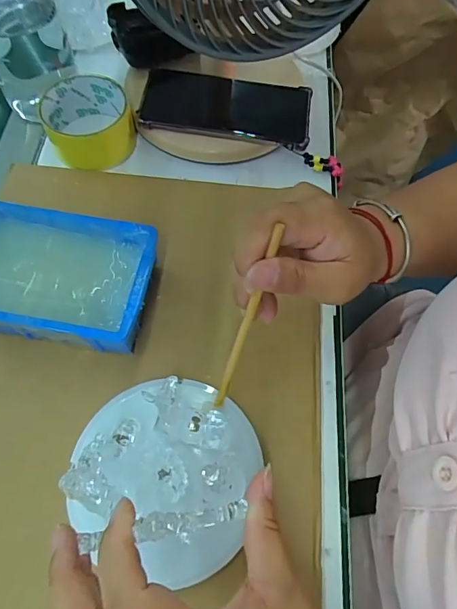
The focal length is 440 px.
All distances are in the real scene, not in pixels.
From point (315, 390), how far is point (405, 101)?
0.801m

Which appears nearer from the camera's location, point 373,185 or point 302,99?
point 302,99

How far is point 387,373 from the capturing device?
1.277ft

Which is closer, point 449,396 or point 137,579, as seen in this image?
point 137,579

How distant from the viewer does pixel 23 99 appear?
0.438 m

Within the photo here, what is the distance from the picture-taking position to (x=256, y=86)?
0.441 meters

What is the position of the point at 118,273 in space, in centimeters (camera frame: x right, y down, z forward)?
(-8.6, -2.5, 34.5)

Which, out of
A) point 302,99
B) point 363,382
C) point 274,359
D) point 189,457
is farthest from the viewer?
point 302,99

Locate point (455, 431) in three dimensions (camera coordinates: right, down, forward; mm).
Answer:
(105, 59, 201)

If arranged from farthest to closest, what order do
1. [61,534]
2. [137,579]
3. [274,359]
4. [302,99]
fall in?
[302,99] → [274,359] → [61,534] → [137,579]

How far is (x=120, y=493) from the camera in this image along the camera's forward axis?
0.285 m

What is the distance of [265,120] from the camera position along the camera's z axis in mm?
477

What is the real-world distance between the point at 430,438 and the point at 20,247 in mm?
306

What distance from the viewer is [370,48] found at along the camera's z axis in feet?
2.526

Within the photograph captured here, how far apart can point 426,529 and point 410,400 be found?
6.3 centimetres

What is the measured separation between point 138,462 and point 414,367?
0.186 m

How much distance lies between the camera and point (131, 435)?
305mm

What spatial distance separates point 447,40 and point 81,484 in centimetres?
86.0

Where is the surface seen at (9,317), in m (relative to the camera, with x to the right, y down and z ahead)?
(-0.150, 0.009, 0.303)

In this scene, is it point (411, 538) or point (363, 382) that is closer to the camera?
point (411, 538)

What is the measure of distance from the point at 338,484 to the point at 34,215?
302mm

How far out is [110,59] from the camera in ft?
1.623

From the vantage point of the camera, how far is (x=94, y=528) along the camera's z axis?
0.889 ft
